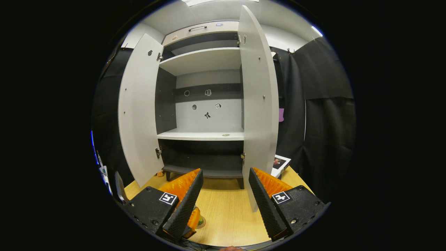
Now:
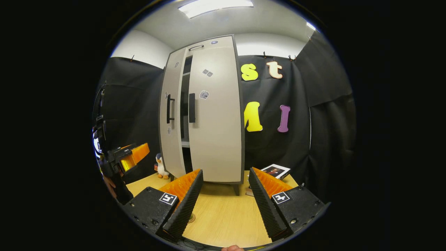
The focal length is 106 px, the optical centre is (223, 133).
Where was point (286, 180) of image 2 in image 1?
[286, 170]
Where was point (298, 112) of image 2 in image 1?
[294, 103]
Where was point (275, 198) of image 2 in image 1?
on the gripper
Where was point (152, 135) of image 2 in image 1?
hidden
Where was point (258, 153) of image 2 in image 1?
hidden
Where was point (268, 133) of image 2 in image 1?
hidden
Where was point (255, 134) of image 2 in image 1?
hidden
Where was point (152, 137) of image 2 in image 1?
hidden
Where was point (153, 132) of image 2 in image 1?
hidden
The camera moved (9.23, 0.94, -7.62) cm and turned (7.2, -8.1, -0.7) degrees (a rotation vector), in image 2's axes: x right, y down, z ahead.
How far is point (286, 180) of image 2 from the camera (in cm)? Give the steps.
Match in image 1: (286, 170)
Lens distortion: too large to triangulate
Depth ≈ 60.3 cm
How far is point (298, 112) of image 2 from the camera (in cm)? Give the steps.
Match in image 1: (294, 103)
Lens distortion: too large to triangulate
Depth ≈ 92.3 cm
